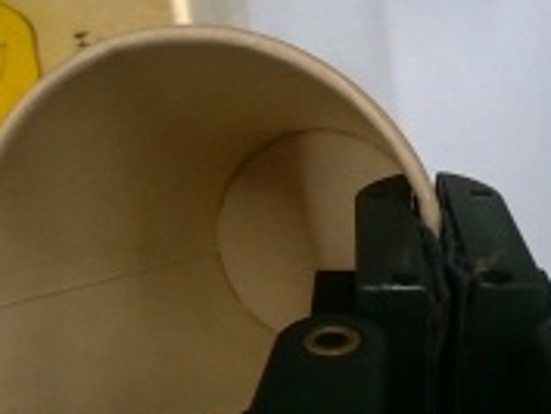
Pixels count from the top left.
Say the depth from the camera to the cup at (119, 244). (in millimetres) 152 mm from the camera.
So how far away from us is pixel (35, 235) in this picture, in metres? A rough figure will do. Close to 0.12 m.
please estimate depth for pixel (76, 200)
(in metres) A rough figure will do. I'd estimate 0.13 m.
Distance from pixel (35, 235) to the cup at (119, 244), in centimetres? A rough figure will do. Around 3 cm.
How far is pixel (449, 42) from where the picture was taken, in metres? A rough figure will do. 0.39 m from the camera.
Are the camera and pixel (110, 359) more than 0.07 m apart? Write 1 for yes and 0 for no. 1
